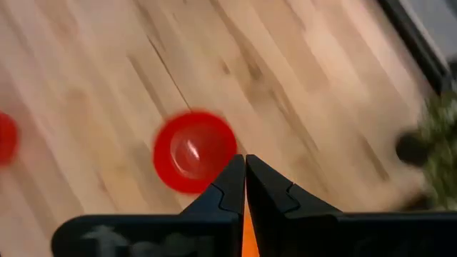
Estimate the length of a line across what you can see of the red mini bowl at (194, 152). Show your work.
Real size ≈ 12.0 cm
Edges: (164, 182), (218, 117)
Size in pixels = √((218 - 164)² + (182 - 117)²) = 85 px
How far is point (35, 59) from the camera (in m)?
0.376
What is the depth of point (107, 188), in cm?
36.1
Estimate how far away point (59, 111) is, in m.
0.370
